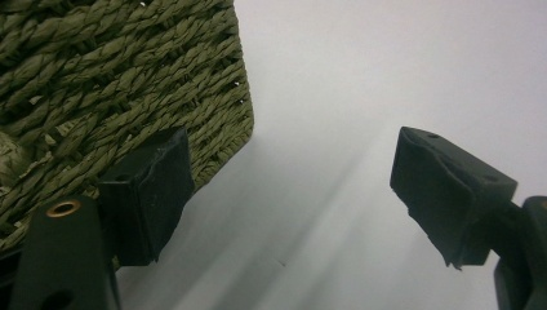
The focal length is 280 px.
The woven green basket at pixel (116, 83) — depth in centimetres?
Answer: The woven green basket at pixel (116, 83) sits about 9.3 centimeters away.
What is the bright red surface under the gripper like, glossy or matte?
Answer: The surface under the gripper isn't red; it is whitish.
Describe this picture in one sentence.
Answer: Two dark gripper fingers are spread apart over a plain pale surface, with a woven green item at the upper left.
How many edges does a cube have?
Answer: 12 edges
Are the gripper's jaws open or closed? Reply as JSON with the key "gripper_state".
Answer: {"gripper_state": "open"}
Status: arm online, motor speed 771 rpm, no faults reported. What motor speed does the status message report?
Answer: 771 rpm
